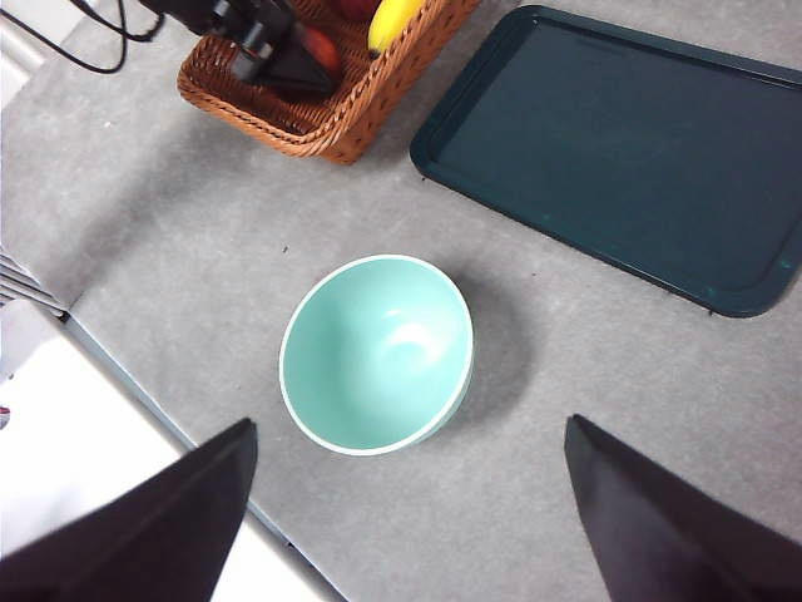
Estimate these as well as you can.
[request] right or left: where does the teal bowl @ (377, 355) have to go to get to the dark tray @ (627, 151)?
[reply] Right.
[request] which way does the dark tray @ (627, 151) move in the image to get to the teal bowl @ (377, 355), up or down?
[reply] Down.
